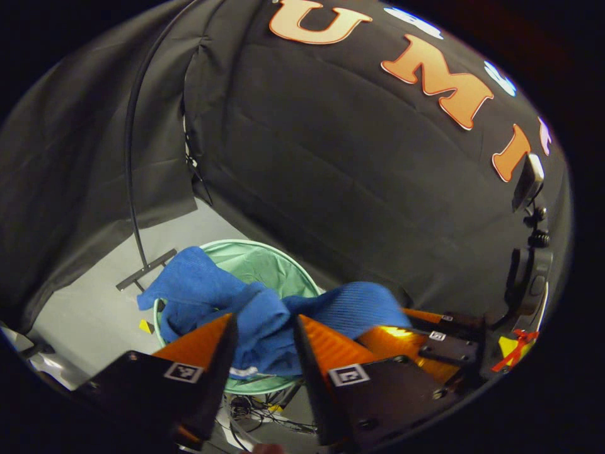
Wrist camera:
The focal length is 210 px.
Prompt: Which one's nearer, pixel 425,265 or pixel 128,142?
Response: Pixel 128,142

Prompt: Pixel 161,359 or pixel 324,265: which one is nearer the camera?
Response: Pixel 161,359

Prompt: Find the distance between pixel 259,145 and the camera. Measure in m. No need to be exact.
Response: 0.68 m

